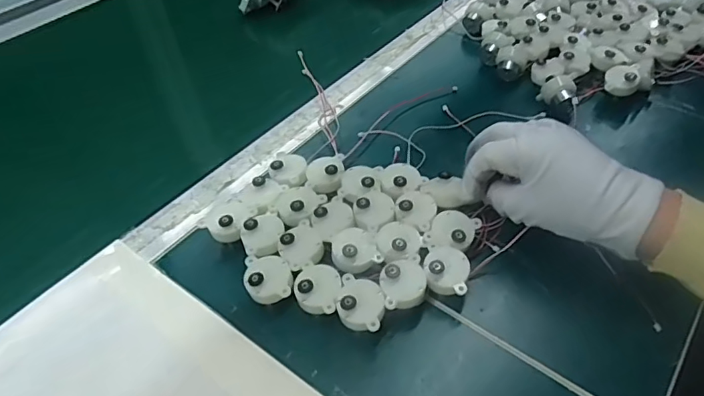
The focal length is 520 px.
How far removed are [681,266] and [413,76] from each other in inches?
13.04

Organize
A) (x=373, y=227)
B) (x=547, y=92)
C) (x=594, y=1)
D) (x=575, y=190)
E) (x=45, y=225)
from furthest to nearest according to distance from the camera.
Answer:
(x=45, y=225) > (x=594, y=1) > (x=547, y=92) > (x=373, y=227) > (x=575, y=190)

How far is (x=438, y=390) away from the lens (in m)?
0.331

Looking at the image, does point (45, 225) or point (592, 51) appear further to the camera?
point (45, 225)

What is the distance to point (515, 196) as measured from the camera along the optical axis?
365 millimetres

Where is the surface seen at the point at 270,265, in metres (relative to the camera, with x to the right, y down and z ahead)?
(-0.056, 0.047, 0.373)

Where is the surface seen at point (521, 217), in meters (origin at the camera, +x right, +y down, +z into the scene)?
(0.124, 0.014, 0.369)

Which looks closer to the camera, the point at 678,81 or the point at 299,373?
the point at 299,373

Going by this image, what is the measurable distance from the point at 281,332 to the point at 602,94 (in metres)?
0.379

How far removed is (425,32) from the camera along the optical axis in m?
0.613

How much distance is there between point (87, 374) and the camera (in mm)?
360

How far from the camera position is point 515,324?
0.359m

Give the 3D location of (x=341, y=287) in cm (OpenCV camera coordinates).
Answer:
(-0.6, 6.0, 35.7)

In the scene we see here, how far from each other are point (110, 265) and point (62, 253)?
506mm

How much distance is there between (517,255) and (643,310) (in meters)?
0.093

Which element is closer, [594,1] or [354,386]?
[354,386]

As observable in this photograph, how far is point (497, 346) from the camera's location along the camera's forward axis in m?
0.342

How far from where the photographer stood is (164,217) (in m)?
0.447

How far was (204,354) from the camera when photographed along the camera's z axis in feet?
1.180

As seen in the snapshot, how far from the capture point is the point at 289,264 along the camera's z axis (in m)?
0.374

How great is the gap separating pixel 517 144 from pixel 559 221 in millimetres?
61

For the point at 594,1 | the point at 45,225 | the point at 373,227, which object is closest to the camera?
the point at 373,227

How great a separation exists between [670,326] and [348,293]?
218 mm
